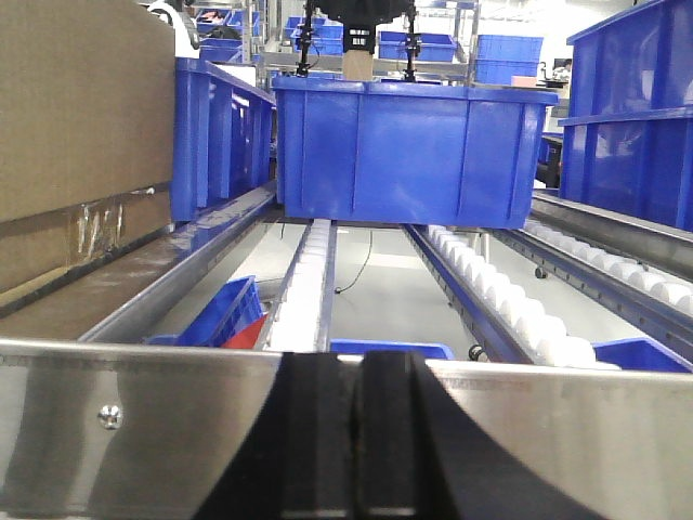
Input: How distant is the carton from the rail? Round it.
Output: approximately 22 cm
Input: Hey, which is nearer the camera, the carton or the blue bin?
Output: the carton
Input: Give me the depth of the rail. Round it.
Output: approximately 21 cm
